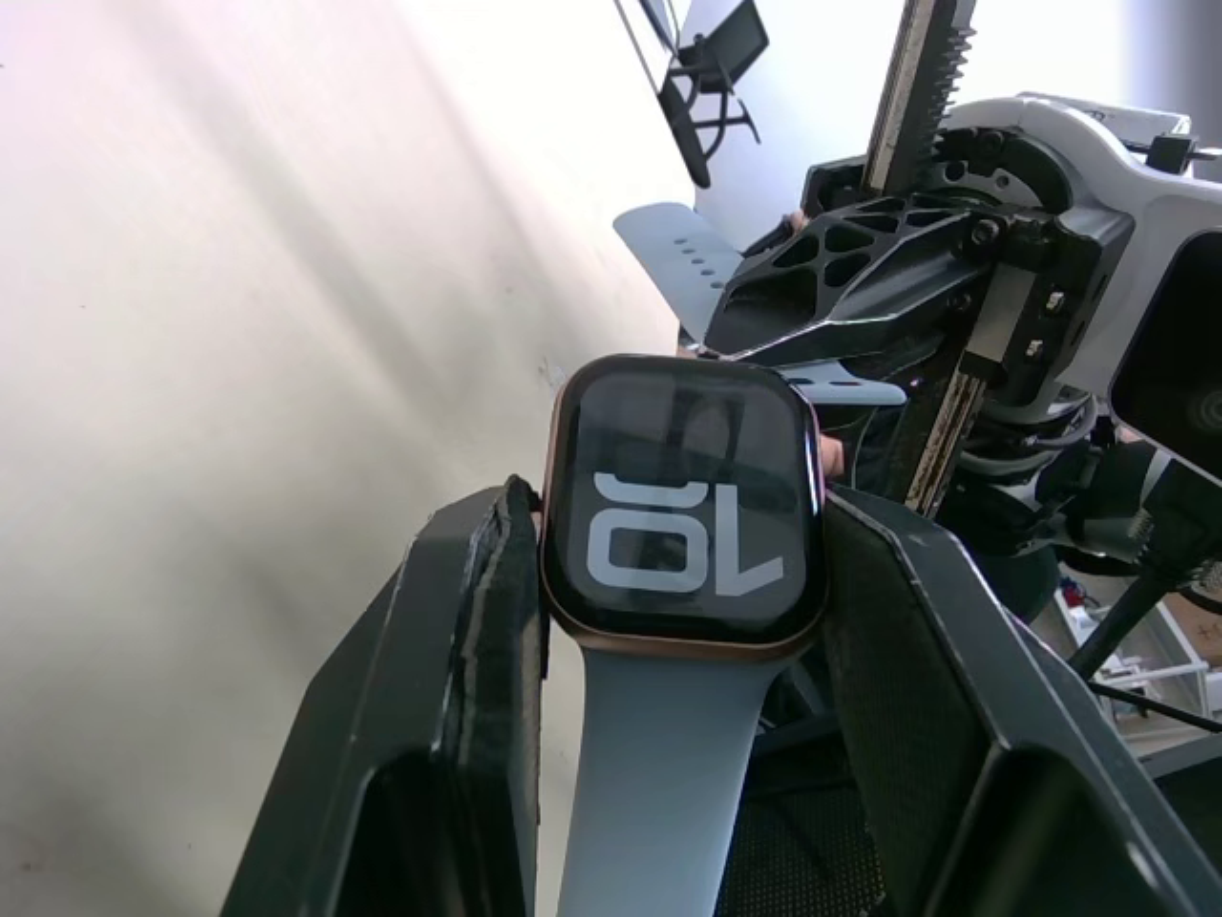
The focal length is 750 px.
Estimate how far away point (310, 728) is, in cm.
6.1
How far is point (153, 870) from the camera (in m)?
0.092
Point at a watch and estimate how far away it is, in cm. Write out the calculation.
Position in the image: (680, 545)
Endpoints: (571, 636), (812, 636)
Apparent size = 812 - 571 = 241 px
Actual size: about 2.7 cm
Depth = focal length * actual size / apparent size = 750 * 2.7 / 241 = 8.4 cm
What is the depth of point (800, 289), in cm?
12.8
